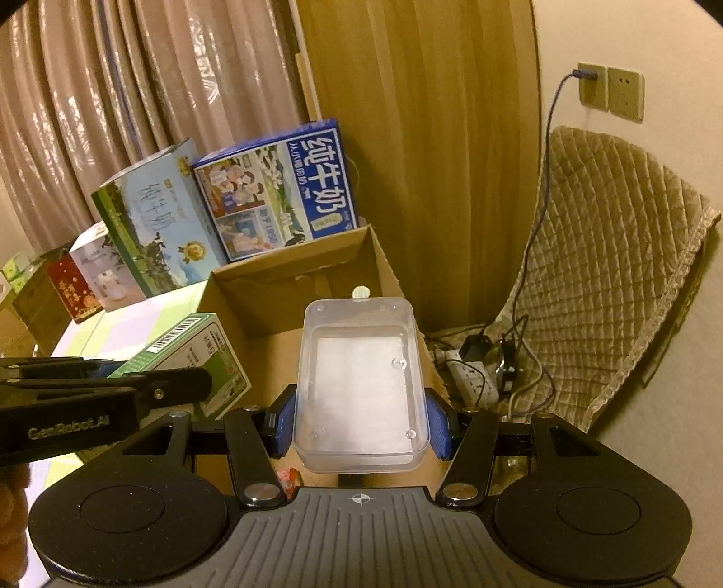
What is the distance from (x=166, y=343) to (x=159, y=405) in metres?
0.04

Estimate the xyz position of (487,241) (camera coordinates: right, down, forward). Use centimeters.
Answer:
(32.9, -18.5, 82.0)

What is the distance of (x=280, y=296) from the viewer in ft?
1.44

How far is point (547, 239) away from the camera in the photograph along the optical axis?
2.129 feet

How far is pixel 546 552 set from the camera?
3.8cm

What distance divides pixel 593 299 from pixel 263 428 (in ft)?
2.08

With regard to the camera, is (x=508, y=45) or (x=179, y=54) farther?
(x=179, y=54)

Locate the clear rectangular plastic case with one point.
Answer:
(359, 385)

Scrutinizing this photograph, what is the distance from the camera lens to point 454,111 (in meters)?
0.60

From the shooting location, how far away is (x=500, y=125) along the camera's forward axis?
62.4 cm

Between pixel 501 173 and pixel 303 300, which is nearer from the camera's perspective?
pixel 303 300

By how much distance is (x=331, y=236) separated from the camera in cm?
39.7

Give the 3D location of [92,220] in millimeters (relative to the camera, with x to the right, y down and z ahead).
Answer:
(-1361, -472, 1282)

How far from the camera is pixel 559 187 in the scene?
565 millimetres

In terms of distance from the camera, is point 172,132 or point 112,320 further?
point 172,132

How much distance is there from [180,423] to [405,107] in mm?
684

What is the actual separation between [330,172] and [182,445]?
562 millimetres

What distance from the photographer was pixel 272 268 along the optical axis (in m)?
0.41
